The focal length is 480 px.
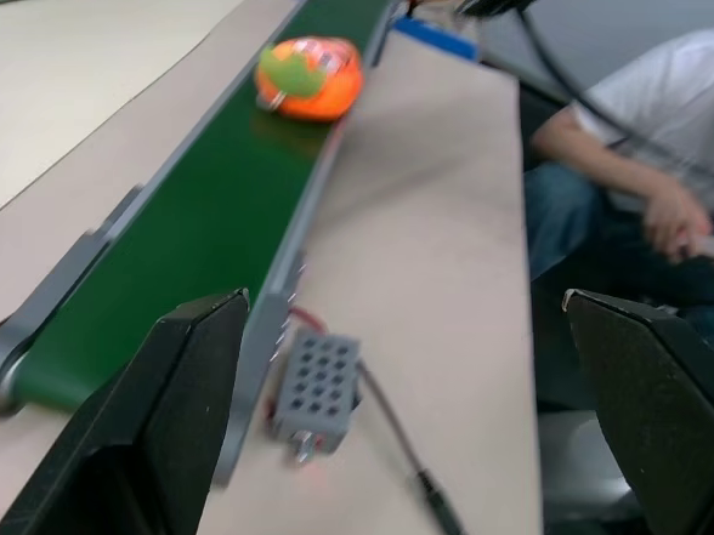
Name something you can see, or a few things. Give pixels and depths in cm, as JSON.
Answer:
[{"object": "person", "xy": [638, 188], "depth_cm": 83.0}]

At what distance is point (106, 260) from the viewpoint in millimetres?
241

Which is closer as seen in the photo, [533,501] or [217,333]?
[217,333]

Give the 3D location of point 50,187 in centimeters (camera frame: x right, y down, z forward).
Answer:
(-22.0, -5.8, 34.6)

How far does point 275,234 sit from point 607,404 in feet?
0.730

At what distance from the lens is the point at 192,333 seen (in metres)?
0.074

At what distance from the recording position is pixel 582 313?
9.8cm

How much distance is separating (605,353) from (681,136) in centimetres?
96.6

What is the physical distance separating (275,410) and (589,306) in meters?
0.213

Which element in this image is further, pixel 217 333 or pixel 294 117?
pixel 294 117

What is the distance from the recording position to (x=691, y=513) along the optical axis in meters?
0.064

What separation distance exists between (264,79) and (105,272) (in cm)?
20.2

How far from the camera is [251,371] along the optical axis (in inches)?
8.61

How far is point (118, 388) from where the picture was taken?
2.51 inches

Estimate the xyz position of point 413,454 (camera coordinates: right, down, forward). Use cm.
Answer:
(3.3, 10.8, 27.3)

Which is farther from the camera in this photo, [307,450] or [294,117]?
[294,117]

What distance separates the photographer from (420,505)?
25.7 cm

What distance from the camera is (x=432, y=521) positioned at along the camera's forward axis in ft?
0.829
